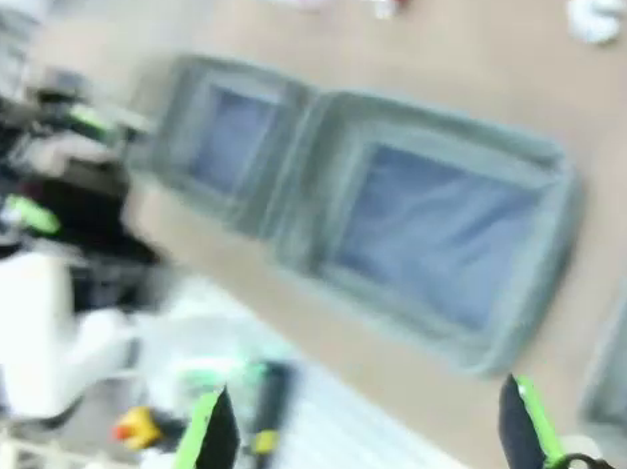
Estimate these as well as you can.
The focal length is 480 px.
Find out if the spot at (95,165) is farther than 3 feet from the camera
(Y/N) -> Y
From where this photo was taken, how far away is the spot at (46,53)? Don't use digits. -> fifteen feet
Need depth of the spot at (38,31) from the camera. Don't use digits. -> sixteen feet
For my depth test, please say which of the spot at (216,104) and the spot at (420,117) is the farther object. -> the spot at (216,104)
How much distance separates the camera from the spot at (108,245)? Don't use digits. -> six feet
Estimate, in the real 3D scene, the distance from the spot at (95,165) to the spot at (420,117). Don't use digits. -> six feet
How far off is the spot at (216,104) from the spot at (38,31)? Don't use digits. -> nineteen feet
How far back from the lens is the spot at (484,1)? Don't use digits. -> two feet
